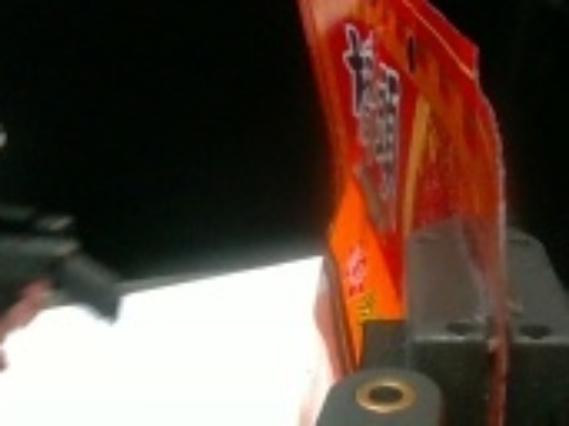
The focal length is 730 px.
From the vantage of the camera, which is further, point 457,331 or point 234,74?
point 234,74

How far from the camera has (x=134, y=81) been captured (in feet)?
4.43

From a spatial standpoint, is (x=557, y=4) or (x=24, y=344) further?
(x=557, y=4)

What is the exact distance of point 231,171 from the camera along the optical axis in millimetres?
1504

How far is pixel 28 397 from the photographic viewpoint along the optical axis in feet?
1.95

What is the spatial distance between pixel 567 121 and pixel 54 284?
1393 mm

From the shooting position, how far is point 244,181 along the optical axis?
1.53 meters

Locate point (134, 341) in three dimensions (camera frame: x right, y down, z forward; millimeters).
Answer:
(-130, 114, 663)

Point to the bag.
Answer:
(397, 134)

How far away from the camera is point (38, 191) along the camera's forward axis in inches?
53.41

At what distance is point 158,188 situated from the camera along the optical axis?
1451 millimetres

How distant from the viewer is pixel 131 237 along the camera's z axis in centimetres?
147.0

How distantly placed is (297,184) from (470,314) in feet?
4.95

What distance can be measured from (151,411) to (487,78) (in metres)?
1.32

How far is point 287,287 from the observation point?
75.0 cm

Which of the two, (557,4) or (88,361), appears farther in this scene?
(557,4)

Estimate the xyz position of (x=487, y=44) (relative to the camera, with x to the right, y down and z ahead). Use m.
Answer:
(0.467, -0.387, 1.631)

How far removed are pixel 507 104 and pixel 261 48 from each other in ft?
1.96
